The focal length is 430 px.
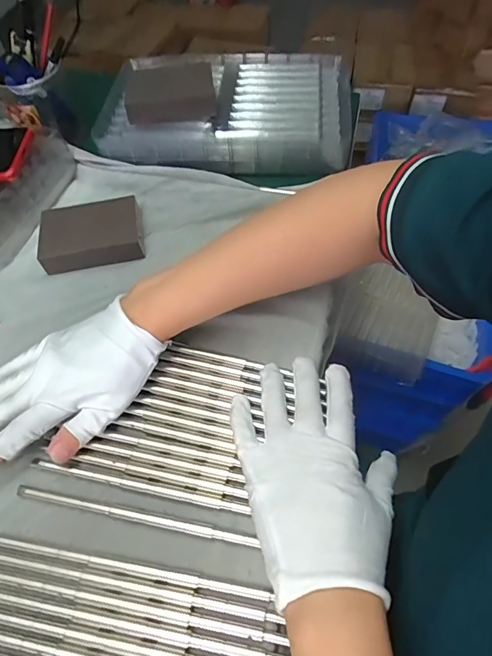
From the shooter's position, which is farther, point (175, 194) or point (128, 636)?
point (175, 194)

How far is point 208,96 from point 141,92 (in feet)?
0.267

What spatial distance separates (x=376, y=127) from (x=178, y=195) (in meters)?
0.935

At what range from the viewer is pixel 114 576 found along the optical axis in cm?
27.6

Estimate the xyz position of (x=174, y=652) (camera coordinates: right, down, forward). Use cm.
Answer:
(-4.2, 19.1, 25.2)

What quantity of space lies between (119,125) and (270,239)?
287mm

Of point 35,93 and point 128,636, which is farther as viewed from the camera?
point 35,93

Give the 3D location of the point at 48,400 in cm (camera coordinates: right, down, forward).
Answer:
(-14.3, 5.2, 31.1)

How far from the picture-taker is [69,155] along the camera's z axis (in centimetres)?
49.2

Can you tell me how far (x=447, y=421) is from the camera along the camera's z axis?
85.0 centimetres

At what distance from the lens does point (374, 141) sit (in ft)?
4.045

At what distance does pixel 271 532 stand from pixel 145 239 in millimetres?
310

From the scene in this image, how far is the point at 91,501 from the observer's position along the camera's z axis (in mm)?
304

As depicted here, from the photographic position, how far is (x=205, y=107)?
483 mm

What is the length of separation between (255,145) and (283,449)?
0.325m

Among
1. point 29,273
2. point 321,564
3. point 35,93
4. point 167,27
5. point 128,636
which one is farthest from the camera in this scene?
point 167,27

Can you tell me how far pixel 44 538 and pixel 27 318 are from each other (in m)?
0.201

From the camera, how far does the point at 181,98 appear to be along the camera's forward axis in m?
0.485

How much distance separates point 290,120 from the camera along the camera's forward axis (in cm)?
46.1

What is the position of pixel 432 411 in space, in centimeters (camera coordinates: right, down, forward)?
(36.0, 16.2, 83.0)

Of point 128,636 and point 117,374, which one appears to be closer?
point 128,636

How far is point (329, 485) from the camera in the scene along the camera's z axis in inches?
10.61

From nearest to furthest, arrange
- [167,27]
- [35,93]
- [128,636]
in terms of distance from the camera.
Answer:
[128,636]
[35,93]
[167,27]
